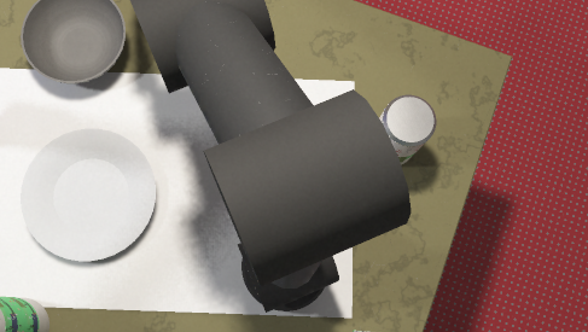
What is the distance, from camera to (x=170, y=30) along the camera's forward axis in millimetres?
486

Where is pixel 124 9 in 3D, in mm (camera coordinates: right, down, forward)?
(-248, -230, 939)

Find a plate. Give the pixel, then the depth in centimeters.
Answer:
[88, 194], 87.1 centimeters

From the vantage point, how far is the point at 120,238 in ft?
2.792

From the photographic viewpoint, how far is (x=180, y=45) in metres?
0.480

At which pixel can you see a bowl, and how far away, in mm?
(73, 34), 921 mm

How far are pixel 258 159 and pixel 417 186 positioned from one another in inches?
23.10

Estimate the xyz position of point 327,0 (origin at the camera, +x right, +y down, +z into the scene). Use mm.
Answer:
(49, -244, 959)

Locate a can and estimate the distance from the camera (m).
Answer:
(408, 124), 0.795 m

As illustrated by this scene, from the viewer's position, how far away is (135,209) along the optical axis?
864 mm

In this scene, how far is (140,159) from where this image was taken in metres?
0.873

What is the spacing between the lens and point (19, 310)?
746mm

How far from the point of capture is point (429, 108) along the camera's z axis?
0.801m

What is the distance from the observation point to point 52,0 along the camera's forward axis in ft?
2.943

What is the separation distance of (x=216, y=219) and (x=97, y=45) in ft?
1.005
